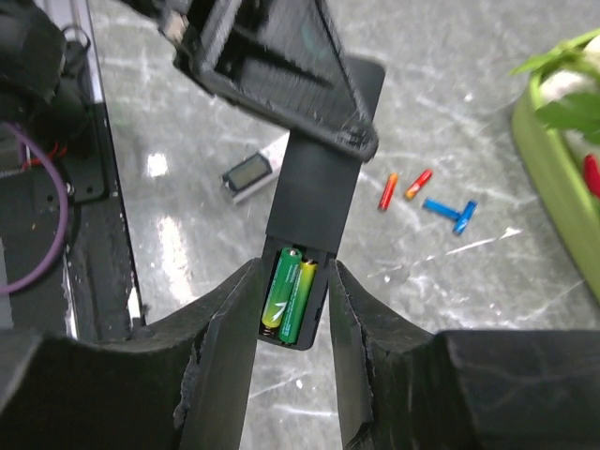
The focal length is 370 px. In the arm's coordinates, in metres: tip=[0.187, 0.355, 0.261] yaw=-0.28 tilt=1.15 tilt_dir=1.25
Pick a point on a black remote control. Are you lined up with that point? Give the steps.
Black remote control: pixel (323, 155)
Spot straight below the gripper: (291, 279)
Offset right in the image ≈ 0.014 m
Offset up in the image ≈ 0.058 m
Image right, in the arm's axes = (cos(yaw), sin(yaw)) = (cos(-0.28), sin(-0.28)) = (0.961, -0.276)
Image up, in the arm's axes = (-sin(yaw), cos(yaw)) = (0.276, 0.961)
Move = offset right × image right + offset up × image up = 0.014 × (0.961, -0.276) + 0.058 × (0.276, 0.961) = (0.029, 0.052) m
New position = tip + move = (0.187, 0.355) + (0.029, 0.052) = (0.216, 0.407) m
Length of the move = √(0.029² + 0.052²) = 0.060 m
Lined up (within 0.02 m)? 0.060 ≥ 0.02, so no
